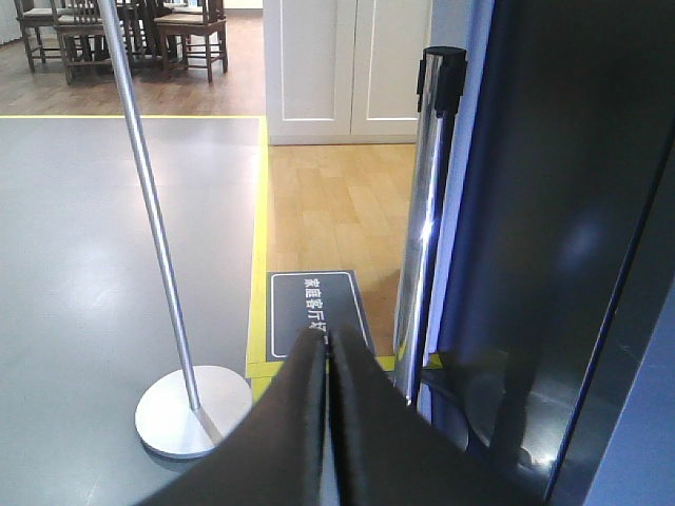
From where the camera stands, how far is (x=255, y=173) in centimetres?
258.1

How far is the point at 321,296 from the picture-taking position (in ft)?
5.55

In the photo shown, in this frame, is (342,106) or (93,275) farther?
(342,106)

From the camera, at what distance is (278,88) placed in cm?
284.7

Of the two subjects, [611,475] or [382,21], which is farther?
[382,21]

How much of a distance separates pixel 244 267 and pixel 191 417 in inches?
28.07

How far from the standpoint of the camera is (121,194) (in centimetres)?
233.7

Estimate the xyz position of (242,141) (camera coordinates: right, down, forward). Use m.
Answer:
(-0.474, -0.514, 2.987)

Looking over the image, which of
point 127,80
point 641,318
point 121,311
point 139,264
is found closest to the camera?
point 641,318

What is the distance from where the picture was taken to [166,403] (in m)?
1.22

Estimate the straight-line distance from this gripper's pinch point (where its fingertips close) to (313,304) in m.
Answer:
1.55

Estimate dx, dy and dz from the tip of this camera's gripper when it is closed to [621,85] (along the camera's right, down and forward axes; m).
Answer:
(0.329, -0.192, 0.460)

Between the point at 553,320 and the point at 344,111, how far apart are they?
2410mm

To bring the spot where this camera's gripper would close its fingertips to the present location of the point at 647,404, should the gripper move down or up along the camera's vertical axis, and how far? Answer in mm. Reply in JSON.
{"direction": "down", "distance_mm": 131}

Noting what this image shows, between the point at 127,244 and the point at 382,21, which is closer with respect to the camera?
the point at 127,244

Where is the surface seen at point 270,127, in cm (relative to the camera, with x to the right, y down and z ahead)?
(-30.5, -59.0, 293.9)

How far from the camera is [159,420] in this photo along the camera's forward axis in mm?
1176

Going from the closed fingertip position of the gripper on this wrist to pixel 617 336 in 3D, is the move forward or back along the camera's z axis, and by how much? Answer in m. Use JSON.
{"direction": "forward", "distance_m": 0.388}

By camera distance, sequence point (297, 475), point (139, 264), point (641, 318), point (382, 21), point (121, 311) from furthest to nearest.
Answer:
point (382, 21) → point (139, 264) → point (121, 311) → point (641, 318) → point (297, 475)

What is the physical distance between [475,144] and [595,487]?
0.49 m

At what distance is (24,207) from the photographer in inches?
87.55

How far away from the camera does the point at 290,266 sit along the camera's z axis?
1.87 m

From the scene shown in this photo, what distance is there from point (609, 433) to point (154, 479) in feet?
3.00

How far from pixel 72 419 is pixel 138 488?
27.9 cm

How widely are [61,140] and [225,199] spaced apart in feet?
4.14

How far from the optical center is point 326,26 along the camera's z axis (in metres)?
2.74

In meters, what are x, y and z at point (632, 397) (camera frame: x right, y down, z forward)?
(0.285, 0.155, 0.486)
